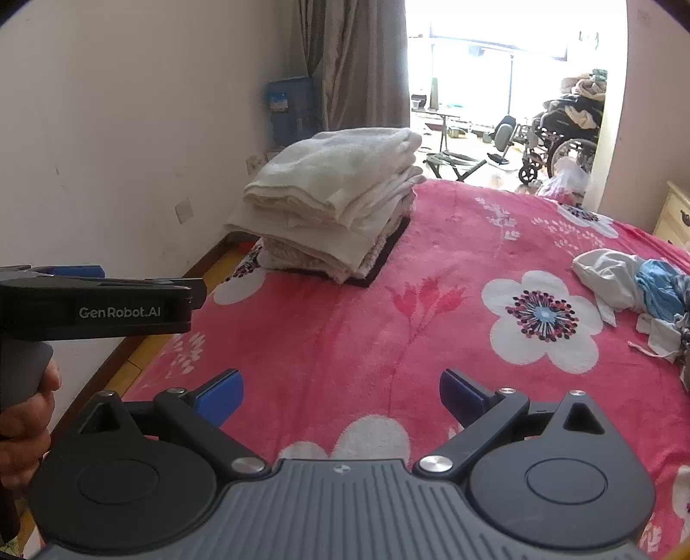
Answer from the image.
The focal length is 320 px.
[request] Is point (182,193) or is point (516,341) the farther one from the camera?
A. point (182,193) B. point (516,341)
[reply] A. point (182,193)
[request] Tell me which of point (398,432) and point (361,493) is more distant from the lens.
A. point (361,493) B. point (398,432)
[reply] B. point (398,432)
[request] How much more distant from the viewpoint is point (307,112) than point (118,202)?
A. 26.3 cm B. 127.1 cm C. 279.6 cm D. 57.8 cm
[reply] D. 57.8 cm
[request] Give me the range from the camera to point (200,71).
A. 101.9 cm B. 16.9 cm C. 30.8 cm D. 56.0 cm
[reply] A. 101.9 cm
